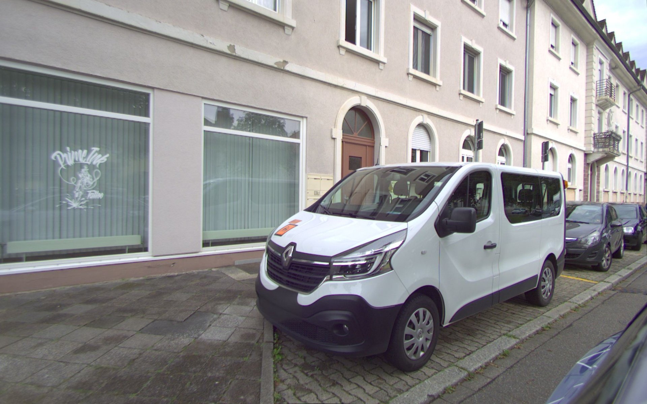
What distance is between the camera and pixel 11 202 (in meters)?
4.67

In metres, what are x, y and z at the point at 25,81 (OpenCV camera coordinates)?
(-4.14, -1.59, 4.72)

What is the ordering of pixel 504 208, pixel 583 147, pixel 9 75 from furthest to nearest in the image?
pixel 583 147 > pixel 9 75 > pixel 504 208

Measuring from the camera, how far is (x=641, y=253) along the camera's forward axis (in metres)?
9.73

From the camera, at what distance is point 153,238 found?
5439mm

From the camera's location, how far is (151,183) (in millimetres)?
5404

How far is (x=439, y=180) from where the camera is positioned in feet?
11.0

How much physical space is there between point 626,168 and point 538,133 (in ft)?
60.5

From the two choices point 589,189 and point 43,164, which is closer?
point 43,164

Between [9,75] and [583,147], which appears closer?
[9,75]

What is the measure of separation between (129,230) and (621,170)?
105ft

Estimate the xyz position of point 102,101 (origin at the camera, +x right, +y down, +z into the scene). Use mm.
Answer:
(-3428, -1472, 5287)

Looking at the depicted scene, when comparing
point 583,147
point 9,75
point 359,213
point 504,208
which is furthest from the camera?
point 583,147

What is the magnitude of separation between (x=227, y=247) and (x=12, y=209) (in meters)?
3.08

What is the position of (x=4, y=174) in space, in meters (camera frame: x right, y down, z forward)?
(-4.33, -0.31, 4.60)

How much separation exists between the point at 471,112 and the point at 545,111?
20.1ft

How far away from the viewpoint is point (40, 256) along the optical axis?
4.77 meters

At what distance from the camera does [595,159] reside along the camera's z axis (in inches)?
764

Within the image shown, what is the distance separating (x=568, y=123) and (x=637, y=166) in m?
18.1

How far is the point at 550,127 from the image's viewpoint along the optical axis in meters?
15.6

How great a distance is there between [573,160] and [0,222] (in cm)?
2307

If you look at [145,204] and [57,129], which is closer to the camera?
[57,129]

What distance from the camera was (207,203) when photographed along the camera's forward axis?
6.34 metres
